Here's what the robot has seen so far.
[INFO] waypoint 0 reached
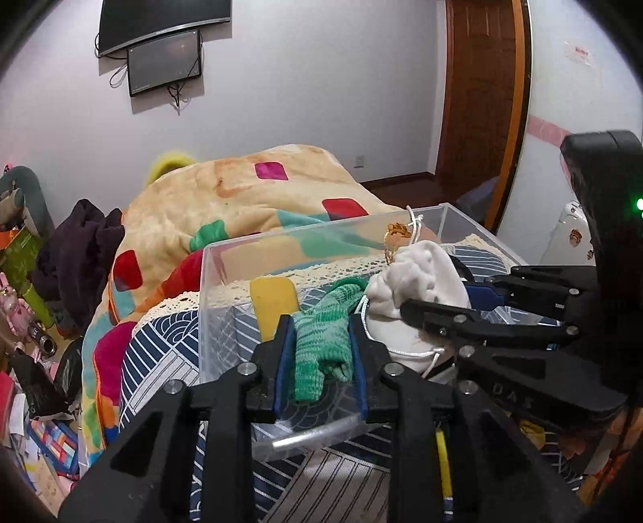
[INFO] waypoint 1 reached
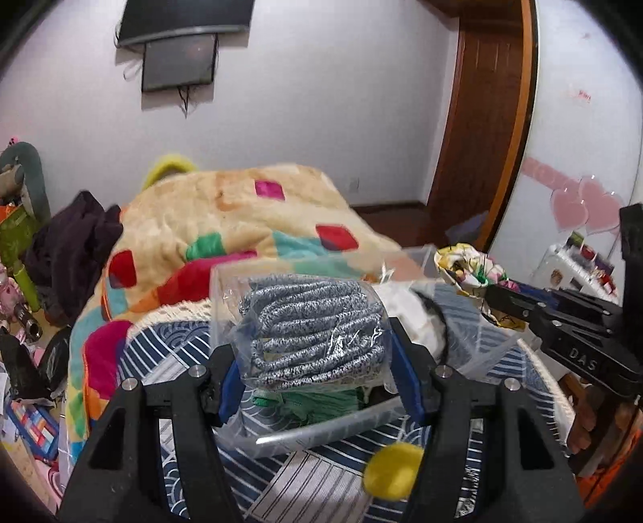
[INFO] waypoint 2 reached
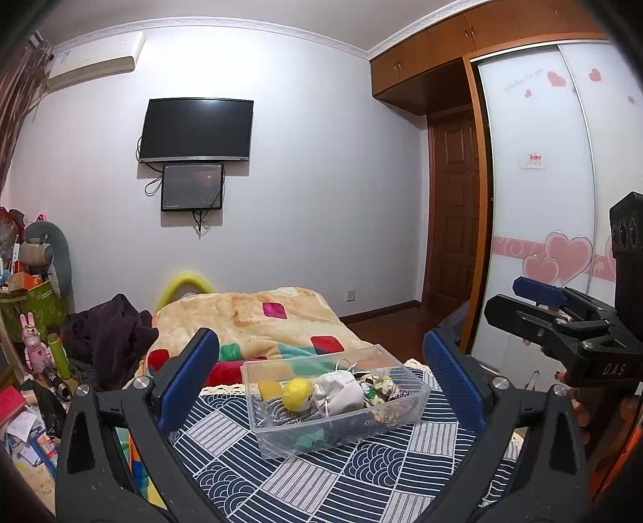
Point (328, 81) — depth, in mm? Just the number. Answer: 1613
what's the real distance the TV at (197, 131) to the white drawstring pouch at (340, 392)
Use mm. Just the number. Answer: 1540
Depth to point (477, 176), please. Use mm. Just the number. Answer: 1695
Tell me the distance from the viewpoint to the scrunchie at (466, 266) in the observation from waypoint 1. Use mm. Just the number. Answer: 158
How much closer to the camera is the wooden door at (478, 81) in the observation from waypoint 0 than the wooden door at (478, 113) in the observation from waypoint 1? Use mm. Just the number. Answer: 194
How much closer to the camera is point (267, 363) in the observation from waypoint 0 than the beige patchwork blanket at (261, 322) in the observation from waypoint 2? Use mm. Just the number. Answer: 693
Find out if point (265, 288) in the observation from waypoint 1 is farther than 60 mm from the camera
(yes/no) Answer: Yes
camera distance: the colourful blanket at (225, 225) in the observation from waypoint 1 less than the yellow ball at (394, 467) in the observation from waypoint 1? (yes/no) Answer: No
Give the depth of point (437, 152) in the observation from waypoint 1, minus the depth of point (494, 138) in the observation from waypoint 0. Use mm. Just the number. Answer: 580
